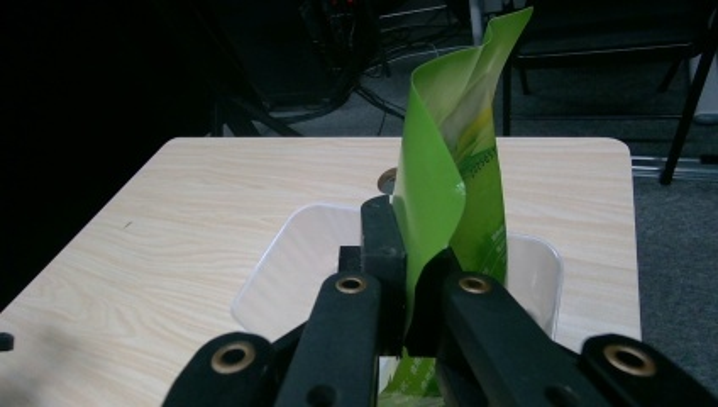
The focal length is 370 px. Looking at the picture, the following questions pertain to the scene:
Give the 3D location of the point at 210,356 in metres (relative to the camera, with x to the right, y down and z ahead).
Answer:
(-0.023, 0.024, 0.056)

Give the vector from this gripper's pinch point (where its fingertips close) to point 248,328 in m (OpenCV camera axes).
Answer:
(-0.104, 0.102, 0.206)

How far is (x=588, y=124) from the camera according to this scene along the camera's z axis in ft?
4.182

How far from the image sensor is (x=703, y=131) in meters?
1.116

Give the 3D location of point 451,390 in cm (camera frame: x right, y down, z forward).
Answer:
(1.7, 3.5, 6.9)

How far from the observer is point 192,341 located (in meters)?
0.411

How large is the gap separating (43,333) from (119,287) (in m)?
0.117

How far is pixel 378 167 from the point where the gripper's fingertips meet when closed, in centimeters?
39.6

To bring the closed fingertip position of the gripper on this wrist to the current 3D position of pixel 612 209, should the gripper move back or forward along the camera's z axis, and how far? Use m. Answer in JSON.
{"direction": "forward", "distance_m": 0.244}

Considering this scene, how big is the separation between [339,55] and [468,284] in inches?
78.19

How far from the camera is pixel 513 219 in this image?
38.3cm

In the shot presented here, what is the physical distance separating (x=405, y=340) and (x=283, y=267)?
11.16 inches

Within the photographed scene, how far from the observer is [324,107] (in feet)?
6.177

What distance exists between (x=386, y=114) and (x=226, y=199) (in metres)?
1.280

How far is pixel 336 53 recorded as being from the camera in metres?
1.874

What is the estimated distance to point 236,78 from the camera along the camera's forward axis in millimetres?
1685

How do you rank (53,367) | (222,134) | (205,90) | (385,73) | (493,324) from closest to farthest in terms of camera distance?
(493,324), (53,367), (205,90), (222,134), (385,73)

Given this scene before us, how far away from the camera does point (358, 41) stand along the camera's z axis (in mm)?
2001

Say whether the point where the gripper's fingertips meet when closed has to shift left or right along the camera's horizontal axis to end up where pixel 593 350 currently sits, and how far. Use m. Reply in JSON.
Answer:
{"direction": "right", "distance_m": 0.027}

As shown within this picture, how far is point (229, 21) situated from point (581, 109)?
56.94 inches

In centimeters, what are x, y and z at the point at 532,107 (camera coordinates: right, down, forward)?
(67.6, -36.9, 142.2)

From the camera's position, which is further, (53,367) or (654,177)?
(654,177)

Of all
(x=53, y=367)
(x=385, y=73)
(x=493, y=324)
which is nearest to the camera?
(x=493, y=324)

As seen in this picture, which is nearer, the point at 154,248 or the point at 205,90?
the point at 154,248

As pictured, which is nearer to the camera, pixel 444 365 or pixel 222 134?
pixel 444 365

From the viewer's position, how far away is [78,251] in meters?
0.603

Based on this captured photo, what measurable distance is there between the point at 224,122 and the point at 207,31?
1.358 ft
